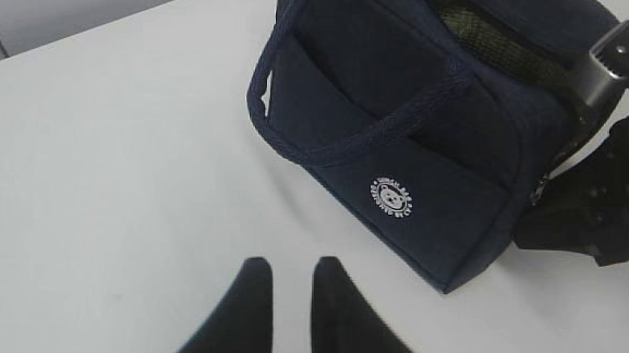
Prompt: Planning a pinch grasp on the small white round logo: how wide is it? Give it in mm. No need to be exact. Reply in plain English.
Response: From the image, the width of the small white round logo is estimated at 34 millimetres.

